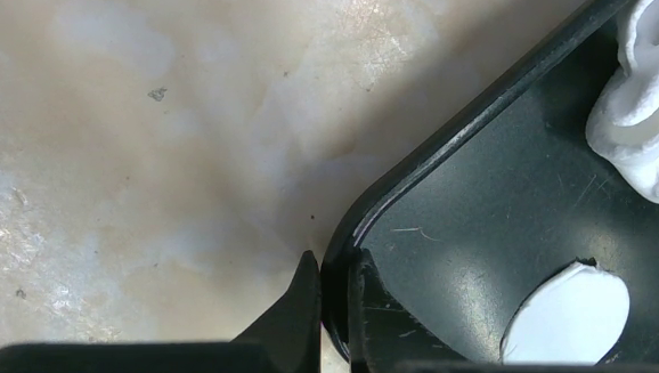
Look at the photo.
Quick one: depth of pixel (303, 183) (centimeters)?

14.4 cm

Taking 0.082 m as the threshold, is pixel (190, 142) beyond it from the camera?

yep

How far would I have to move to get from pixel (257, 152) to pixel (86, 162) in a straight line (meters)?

0.043 m

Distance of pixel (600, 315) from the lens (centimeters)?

19.5 cm

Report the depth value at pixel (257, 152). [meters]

0.137 m

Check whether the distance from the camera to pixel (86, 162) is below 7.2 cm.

nope

